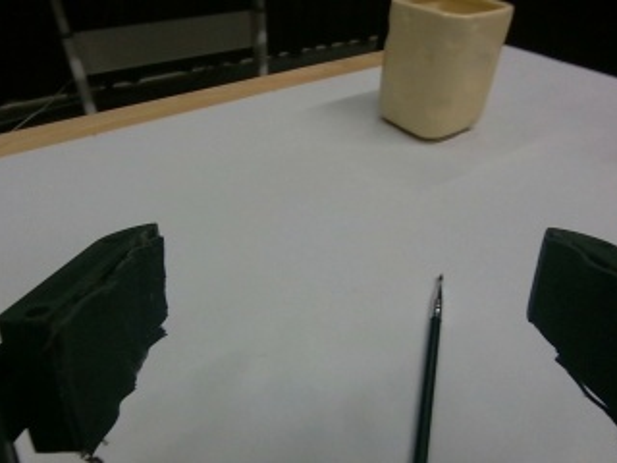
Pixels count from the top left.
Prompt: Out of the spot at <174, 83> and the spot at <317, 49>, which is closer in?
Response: The spot at <174, 83>

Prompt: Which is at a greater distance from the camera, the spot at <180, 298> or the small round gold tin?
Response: No small round gold tin visible

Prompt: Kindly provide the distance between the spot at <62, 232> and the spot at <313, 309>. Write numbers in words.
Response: Seven inches

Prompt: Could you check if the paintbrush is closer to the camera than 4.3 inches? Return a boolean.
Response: False

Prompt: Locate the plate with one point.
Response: Plate not visible

